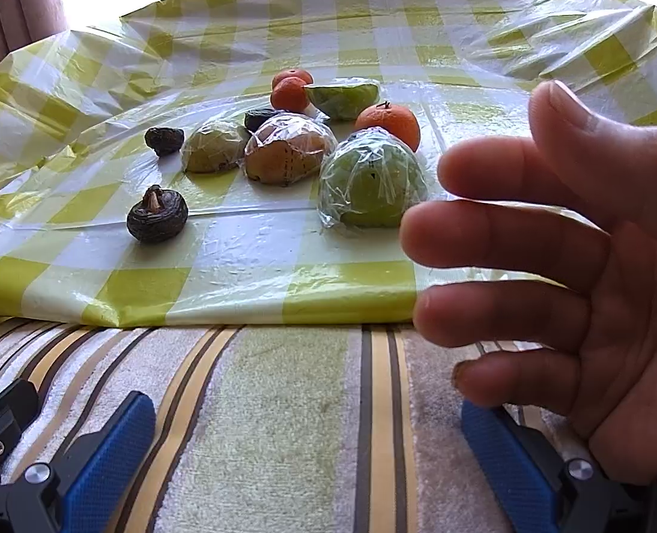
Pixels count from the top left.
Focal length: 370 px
I need to know which of the fruits @ (286, 148) and the point at (104, 279) is farther from the camera.
When the fruits @ (286, 148) and the point at (104, 279) are compared by camera distance, the farther is the fruits @ (286, 148).
Please compute the straight-line distance between the fruits @ (286, 148) and the wrapped green fruit @ (370, 184).
Measured point to point, the fruits @ (286, 148) and the wrapped green fruit @ (370, 184) are 72 mm apart.
How far away from the viewer does the point at (291, 447) sit?
The depth of the point at (291, 447) is 102 mm.
Estimate the distance from the camera to the wrapped green fruit @ (370, 184).
The distance from the camera to the wrapped green fruit @ (370, 184) comes out to 185 mm.
i need the depth for the point at (56, 144)
The depth of the point at (56, 144) is 403 mm.
how far apart the point at (306, 328) and the point at (211, 135)
In the real scene, the point at (306, 328) and the point at (211, 135) are separated by 183 mm, point to point.
whether the point at (333, 401) is farther from the viewer than the point at (306, 328)
Nope.
Any idea how far the point at (56, 144) is from the point at (104, 279)?
Straight-line distance, the point at (56, 144) to the point at (104, 279): 378 mm.
